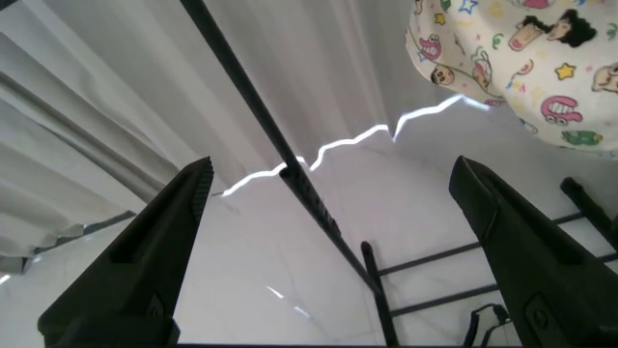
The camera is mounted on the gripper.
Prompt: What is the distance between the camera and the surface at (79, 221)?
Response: That's 1.69m.

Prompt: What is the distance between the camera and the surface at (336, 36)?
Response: That's 1.14m.

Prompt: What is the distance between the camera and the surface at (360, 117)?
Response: That's 1.45m.

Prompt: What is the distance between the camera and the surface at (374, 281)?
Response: That's 0.99m.

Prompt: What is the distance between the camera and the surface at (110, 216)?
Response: That's 1.70m.

